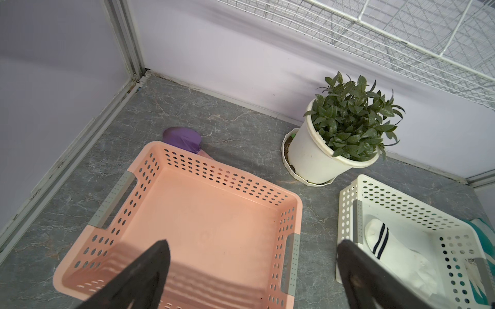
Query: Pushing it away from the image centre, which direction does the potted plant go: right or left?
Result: Right
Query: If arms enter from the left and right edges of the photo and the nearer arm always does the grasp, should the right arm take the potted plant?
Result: Yes
